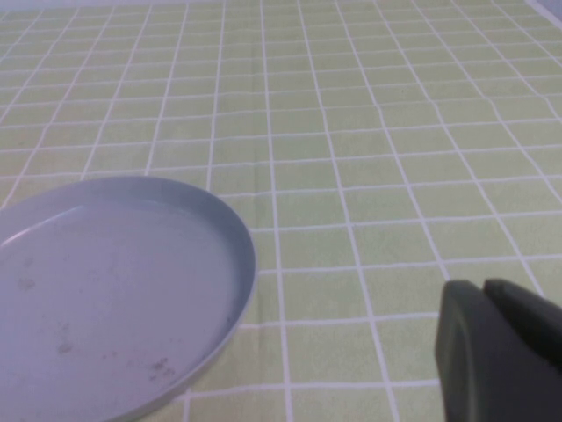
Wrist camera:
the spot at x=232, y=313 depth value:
11.8 inches
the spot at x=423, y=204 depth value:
14.9 inches
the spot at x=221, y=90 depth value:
20.6 inches
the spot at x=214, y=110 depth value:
19.4 inches
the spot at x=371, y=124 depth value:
18.4 inches
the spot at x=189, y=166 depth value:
16.5 inches
